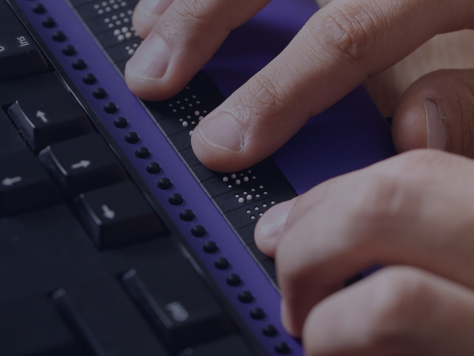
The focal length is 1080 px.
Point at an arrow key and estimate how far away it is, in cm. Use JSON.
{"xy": [117, 215], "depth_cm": 25.5}
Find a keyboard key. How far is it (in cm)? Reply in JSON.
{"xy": [177, 303], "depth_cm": 24.5}
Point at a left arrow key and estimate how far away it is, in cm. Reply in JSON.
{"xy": [14, 184], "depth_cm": 25.5}
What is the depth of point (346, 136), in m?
0.304
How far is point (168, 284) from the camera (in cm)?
24.8
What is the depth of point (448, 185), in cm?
25.4
